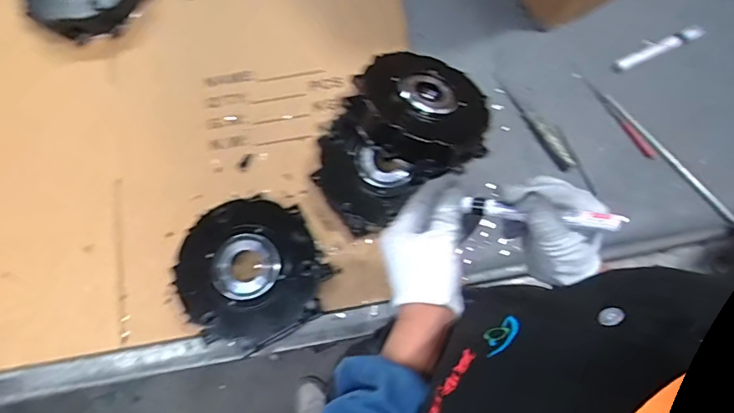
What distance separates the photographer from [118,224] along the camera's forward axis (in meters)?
0.643

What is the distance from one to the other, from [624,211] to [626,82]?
0.201m

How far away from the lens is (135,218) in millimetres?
651

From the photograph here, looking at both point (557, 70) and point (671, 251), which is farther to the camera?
point (557, 70)

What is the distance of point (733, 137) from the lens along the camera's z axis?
70.1cm

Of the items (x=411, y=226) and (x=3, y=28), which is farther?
(x=3, y=28)

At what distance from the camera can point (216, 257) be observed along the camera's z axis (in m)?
0.581

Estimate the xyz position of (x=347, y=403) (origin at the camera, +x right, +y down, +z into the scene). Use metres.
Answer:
(-0.015, 0.146, 0.365)

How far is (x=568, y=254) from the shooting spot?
1.324ft

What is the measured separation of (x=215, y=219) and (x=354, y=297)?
19.6 centimetres

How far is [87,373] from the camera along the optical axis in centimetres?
60.9

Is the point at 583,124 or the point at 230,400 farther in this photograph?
the point at 230,400

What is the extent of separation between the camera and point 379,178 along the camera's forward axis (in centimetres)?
61.6

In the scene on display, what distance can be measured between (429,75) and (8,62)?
0.619m

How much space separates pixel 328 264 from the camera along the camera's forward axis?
2.076 ft

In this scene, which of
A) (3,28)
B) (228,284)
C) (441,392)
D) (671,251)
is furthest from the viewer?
(3,28)

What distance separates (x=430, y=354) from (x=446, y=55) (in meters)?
0.475

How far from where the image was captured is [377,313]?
2.059ft

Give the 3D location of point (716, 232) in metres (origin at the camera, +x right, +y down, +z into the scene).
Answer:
(0.465, 0.035, 0.657)

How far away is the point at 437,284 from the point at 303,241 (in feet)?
0.782

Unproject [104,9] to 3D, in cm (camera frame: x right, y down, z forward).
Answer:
(-36.6, -27.5, 69.0)

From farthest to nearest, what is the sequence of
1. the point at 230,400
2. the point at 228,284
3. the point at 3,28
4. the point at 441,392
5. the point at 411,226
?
the point at 230,400 → the point at 3,28 → the point at 228,284 → the point at 411,226 → the point at 441,392

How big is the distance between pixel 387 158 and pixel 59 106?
505mm
